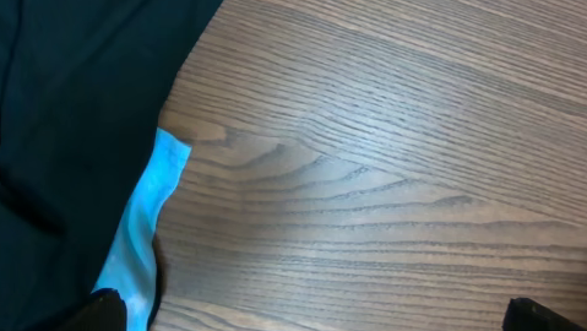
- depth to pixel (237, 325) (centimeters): 29
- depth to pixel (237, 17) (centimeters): 27
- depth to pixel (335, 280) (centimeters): 29
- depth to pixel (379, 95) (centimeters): 28
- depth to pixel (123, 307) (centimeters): 10
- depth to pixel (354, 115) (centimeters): 28
